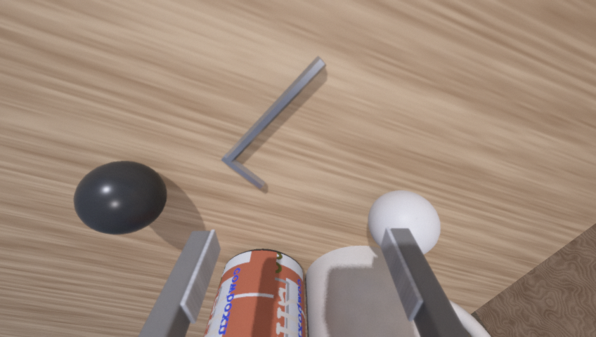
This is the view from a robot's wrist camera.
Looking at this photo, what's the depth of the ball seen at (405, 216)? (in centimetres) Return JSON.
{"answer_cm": 11.8}

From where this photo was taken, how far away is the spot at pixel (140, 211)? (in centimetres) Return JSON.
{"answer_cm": 11.2}

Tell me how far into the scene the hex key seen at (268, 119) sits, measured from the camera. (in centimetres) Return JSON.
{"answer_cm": 11.6}

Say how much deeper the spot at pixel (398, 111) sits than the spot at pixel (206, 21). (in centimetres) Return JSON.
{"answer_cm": 2.2}

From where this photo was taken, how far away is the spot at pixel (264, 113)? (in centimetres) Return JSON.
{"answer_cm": 11.7}

